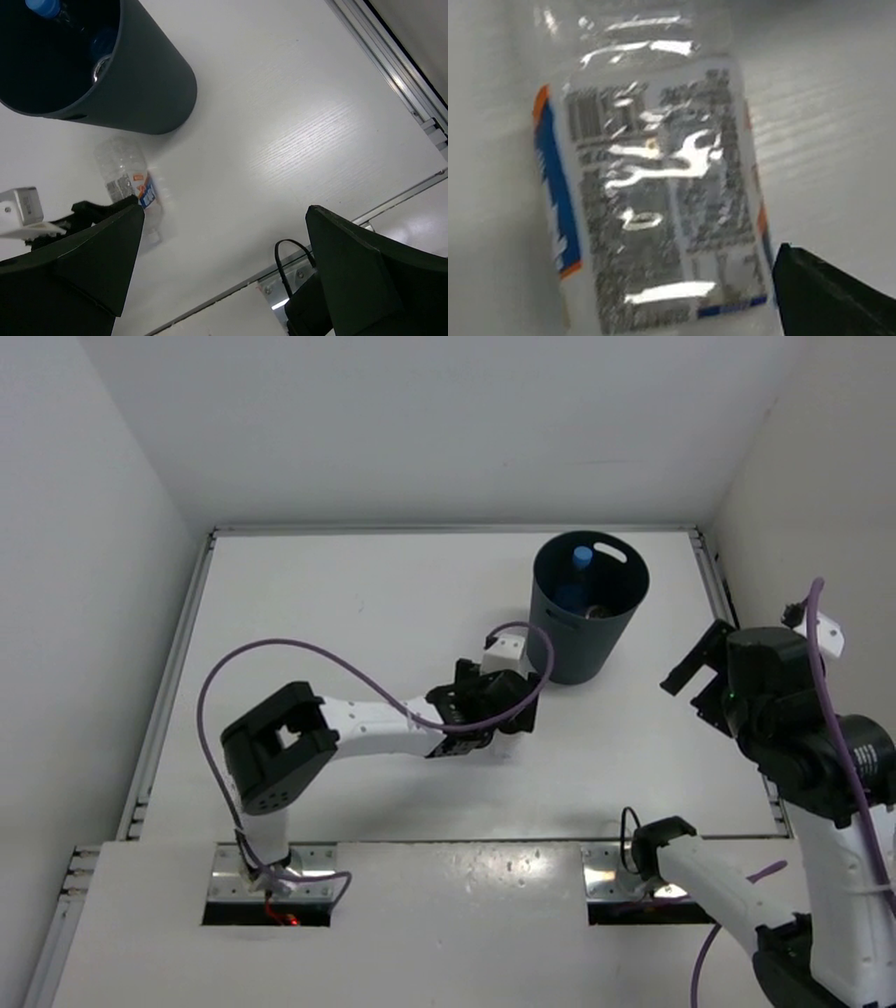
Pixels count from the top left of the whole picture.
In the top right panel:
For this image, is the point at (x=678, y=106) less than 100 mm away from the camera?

No

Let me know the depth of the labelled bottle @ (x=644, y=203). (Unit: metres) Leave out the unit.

0.164

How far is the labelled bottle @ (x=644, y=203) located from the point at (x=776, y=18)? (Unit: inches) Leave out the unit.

4.6

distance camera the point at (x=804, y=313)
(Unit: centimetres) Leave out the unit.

13.0

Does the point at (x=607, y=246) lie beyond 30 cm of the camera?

No

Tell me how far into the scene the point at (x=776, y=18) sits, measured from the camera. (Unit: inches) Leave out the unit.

9.6

